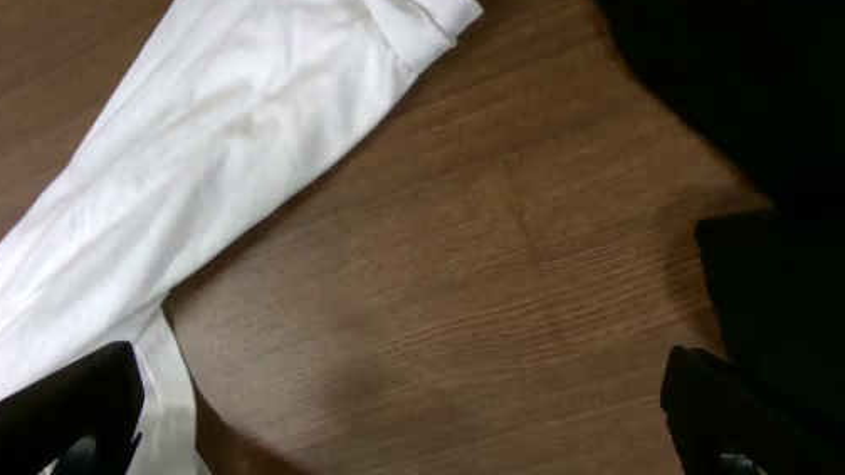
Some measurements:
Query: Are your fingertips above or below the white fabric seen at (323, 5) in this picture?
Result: The fingertips appear below the white fabric seen at (323, 5) in the picture.
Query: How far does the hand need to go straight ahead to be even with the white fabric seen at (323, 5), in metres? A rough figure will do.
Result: Roughly 0.25 metres.
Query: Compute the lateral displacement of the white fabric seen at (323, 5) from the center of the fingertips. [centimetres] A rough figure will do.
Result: 5 centimetres to the left, approximately.
